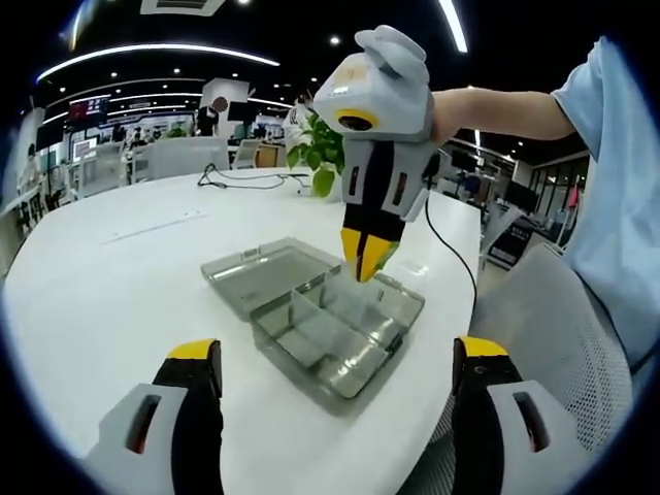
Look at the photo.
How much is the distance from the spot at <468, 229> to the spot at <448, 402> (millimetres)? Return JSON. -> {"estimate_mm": 803}
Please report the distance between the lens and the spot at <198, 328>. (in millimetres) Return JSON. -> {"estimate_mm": 190}
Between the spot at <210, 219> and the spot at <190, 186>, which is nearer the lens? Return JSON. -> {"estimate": "spot at <210, 219>"}
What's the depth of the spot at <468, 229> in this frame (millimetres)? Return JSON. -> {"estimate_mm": 787}
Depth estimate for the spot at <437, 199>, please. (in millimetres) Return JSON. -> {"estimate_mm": 1296}
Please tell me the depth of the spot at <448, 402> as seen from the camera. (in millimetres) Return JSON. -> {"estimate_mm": 158}
